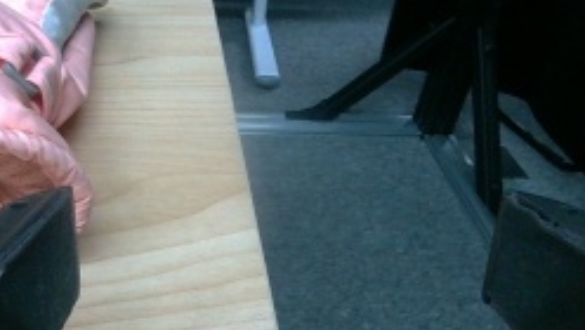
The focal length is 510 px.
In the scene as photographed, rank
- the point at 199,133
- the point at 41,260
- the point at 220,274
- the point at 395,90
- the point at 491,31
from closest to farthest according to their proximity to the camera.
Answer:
the point at 41,260
the point at 220,274
the point at 199,133
the point at 491,31
the point at 395,90

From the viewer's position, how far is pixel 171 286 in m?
0.151

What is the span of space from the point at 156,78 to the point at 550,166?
1.304 metres

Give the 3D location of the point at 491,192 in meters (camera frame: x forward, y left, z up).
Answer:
(1.130, -0.413, -0.059)

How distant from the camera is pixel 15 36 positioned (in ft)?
0.510

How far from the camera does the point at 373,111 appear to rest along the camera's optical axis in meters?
1.377

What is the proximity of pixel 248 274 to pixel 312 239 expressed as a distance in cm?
84.4

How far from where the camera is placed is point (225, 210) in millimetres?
179

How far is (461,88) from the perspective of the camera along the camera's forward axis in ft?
4.115

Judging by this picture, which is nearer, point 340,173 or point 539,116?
point 340,173

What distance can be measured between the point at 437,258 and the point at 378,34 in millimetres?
1006

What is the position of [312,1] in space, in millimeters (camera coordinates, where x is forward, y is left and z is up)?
(1977, -69, 612)

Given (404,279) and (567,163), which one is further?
(567,163)

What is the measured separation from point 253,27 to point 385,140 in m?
0.600

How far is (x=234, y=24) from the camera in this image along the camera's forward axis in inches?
67.13

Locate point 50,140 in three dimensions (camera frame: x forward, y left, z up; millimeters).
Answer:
(123, 61, 6)

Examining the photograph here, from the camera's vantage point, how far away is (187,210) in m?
0.176

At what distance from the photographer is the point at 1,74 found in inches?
5.30

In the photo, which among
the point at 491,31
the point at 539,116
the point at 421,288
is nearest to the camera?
the point at 421,288

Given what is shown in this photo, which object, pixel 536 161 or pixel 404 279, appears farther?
pixel 536 161

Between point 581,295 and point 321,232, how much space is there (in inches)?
37.20

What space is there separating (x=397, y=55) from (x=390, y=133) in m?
0.191

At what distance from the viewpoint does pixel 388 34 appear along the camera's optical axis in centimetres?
129.0
